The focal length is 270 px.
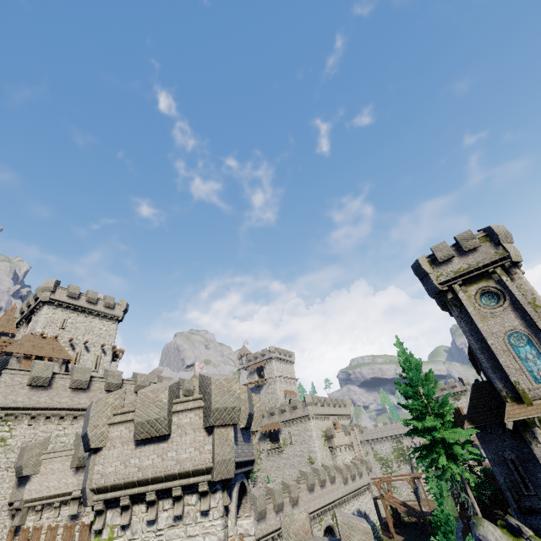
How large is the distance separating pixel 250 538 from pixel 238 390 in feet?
22.4

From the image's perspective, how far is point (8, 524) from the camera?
18.2 m

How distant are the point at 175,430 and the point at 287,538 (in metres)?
7.60

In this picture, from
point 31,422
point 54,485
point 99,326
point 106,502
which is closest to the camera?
point 106,502

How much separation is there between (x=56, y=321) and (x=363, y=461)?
53.8 metres

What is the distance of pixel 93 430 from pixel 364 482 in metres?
49.6

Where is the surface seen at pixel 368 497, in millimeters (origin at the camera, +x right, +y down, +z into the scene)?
(16005, 37207, 44344)

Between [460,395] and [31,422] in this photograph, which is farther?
[460,395]

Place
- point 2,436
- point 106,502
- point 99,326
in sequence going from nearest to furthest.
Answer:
1. point 106,502
2. point 2,436
3. point 99,326

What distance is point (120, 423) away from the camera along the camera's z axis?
11430mm

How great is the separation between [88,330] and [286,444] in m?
43.7

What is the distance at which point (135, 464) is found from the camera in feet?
34.5

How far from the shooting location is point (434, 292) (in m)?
25.6

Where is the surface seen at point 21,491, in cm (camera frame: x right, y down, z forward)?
(-1674, 1486, 1819)

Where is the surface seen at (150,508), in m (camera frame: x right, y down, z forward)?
(-4.42, 8.80, 10.00)

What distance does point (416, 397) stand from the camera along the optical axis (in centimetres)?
2228

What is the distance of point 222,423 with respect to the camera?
10906 mm

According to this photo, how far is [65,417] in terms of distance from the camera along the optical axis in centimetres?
2314

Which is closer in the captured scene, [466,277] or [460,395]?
[466,277]

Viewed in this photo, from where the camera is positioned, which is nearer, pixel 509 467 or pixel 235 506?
pixel 235 506

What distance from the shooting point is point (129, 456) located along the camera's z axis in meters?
10.7

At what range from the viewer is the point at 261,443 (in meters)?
59.6

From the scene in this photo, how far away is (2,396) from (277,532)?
27.7 meters
